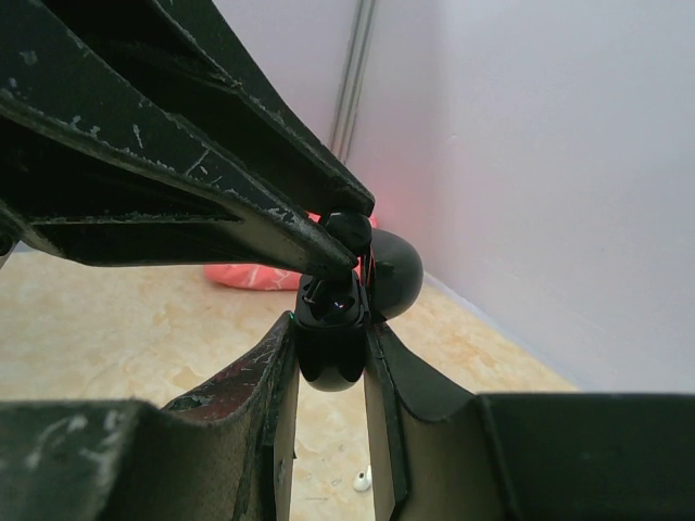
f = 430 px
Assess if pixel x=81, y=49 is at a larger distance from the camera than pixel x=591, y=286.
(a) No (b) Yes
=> a
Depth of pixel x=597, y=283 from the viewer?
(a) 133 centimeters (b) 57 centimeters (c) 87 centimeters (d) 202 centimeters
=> b
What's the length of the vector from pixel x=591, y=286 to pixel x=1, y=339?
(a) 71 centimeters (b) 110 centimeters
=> a
